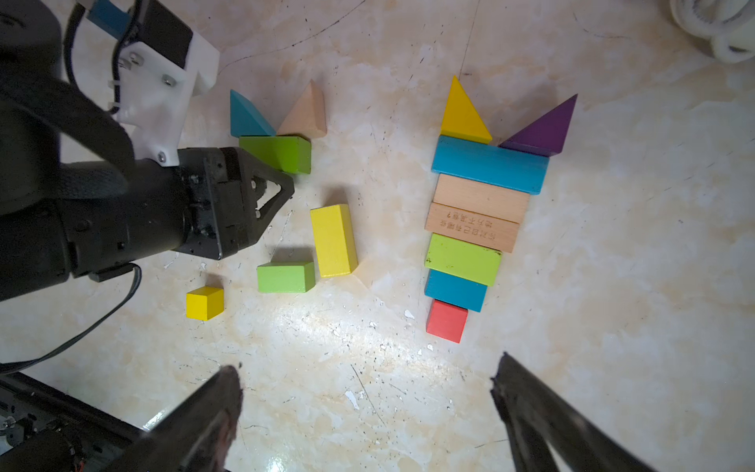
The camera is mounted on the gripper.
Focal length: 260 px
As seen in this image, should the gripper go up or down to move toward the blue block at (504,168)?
up
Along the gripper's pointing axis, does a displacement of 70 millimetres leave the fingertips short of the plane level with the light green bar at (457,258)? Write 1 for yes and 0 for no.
1
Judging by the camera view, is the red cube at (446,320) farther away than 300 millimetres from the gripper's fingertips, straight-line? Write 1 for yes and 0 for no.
0
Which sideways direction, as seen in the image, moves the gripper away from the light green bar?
left
